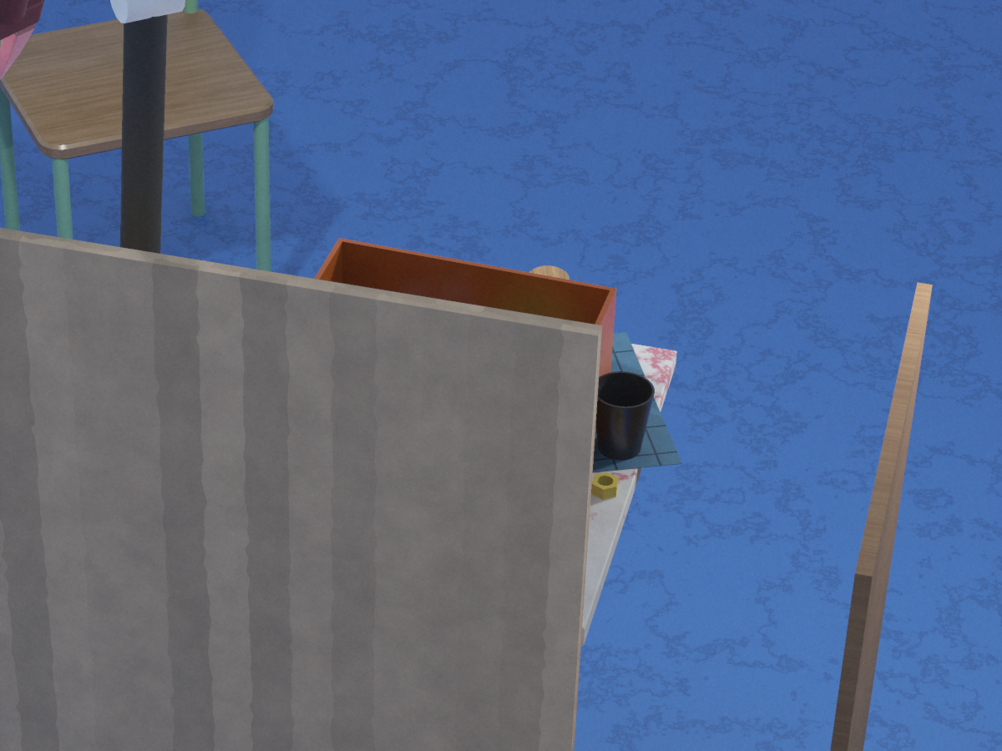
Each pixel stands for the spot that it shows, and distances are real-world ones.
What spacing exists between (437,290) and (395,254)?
0.075 metres

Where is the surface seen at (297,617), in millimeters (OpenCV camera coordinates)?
(-241, 287, 3299)

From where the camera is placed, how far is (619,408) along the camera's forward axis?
3541 mm

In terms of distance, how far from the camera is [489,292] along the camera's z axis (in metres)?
3.674

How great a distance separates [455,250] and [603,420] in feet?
6.523

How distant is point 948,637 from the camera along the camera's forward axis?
4615mm

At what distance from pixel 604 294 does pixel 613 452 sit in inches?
8.16

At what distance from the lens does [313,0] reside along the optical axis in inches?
250.11

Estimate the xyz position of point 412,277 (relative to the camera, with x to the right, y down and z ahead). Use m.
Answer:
(-0.118, -0.130, 3.695)

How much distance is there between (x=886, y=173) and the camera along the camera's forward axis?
5815 millimetres

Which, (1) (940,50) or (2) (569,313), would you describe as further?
(1) (940,50)

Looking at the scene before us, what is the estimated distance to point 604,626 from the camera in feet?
15.124

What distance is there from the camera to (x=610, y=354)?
3.675 meters

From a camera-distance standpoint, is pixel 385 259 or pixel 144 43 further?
pixel 385 259

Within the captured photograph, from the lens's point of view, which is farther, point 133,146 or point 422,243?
point 422,243

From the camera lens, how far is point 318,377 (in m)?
3.088

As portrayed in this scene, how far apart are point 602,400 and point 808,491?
1.447 m
